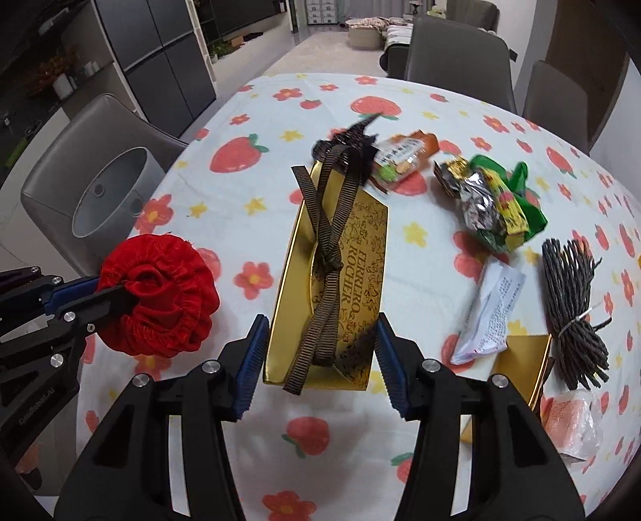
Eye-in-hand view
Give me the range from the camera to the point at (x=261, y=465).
It's about 5.4 inches away.
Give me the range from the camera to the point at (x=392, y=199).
It's about 9.3 inches away.
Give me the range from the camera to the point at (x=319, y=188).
It's about 4.2 inches away.
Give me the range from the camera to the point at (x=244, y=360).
It's about 3.2 inches away.
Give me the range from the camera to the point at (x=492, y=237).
It's about 7.0 inches away.
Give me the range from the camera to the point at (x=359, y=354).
It's about 4.2 inches away.
